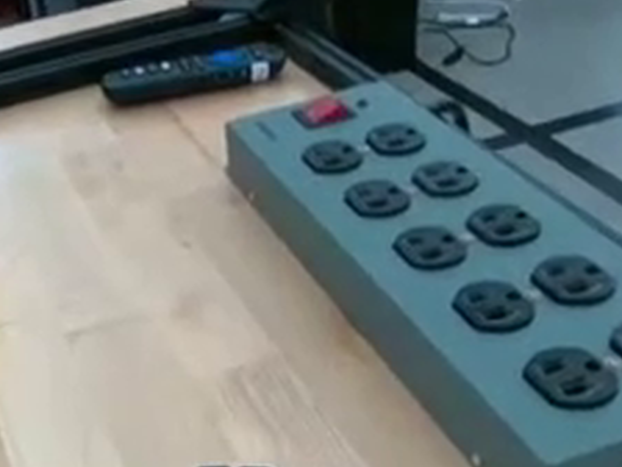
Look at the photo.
[request] Say the depth of the grey power strip located at (498,296).
Options: 20 cm | 40 cm
[reply] 40 cm
[request] Where along the depth axis is the surface at (140,109), counting from the camera?
Options: 366 cm | 118 cm | 208 cm | 67 cm
[reply] 67 cm
[request] Find how much deeper the surface at (54,357) is than the surface at (273,462) in this image.
Options: 6 cm | 9 cm
[reply] 6 cm
[request] From the camera, how far is the surface at (442,384)?
Options: 24 cm | 59 cm | 15 cm | 38 cm
[reply] 38 cm
[request] what depth is the surface at (40,45) at
Options: 75 cm | 153 cm
[reply] 75 cm
[request] How far into the scene is the surface at (342,218), counting from the camera?
Options: 13 cm | 25 cm | 46 cm
[reply] 46 cm
